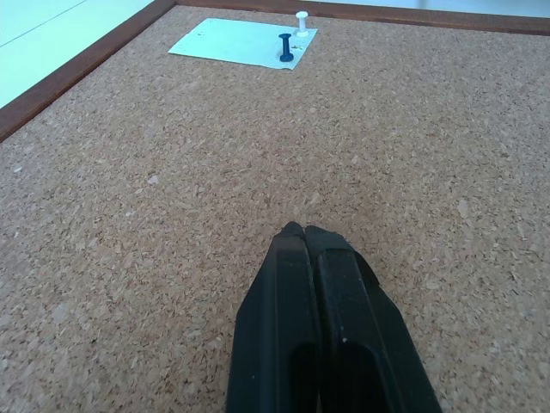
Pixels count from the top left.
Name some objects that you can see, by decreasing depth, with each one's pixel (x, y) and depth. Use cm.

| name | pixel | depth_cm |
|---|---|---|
| light blue paper | [229, 40] | 20.1 |
| white push pin | [301, 15] | 19.2 |
| black push pin | [286, 56] | 18.1 |

